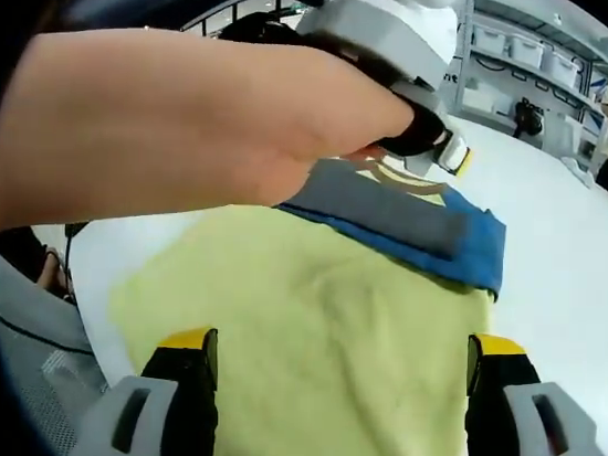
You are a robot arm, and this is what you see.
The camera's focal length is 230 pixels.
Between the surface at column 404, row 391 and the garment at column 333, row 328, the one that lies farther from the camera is the garment at column 333, row 328.
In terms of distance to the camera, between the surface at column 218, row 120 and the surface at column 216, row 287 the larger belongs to the surface at column 216, row 287.
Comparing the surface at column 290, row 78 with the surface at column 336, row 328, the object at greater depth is the surface at column 336, row 328.
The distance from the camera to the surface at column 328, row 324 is 17.3 cm.
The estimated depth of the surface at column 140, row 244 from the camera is 26.6 cm.
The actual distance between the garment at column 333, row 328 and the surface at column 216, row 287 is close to 11.5 cm.
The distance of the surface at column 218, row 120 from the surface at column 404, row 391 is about 18.1 cm.
